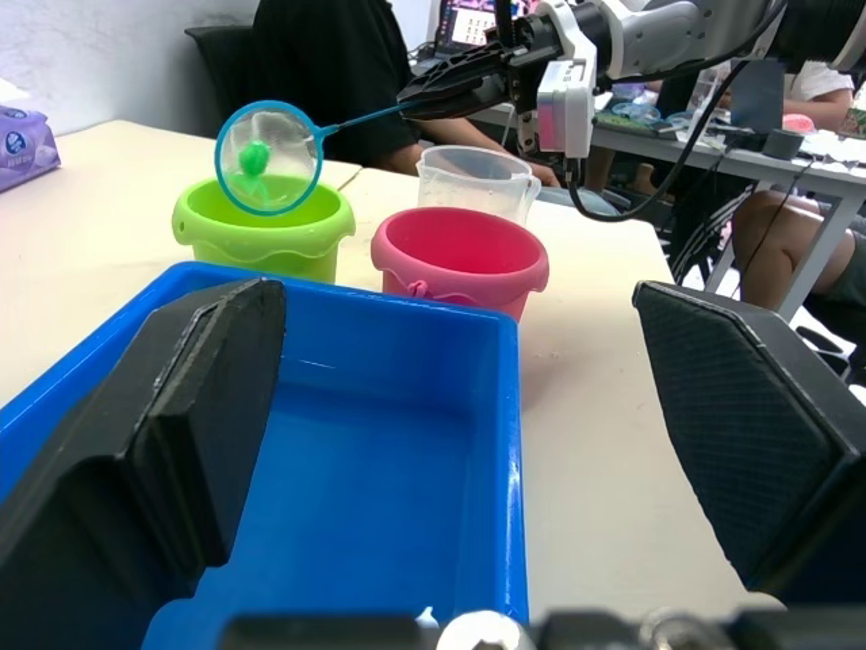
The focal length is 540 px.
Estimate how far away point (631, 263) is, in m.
0.59
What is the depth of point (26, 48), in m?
0.67
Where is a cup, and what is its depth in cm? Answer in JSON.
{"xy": [474, 180], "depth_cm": 44.2}
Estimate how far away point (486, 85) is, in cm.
36.3
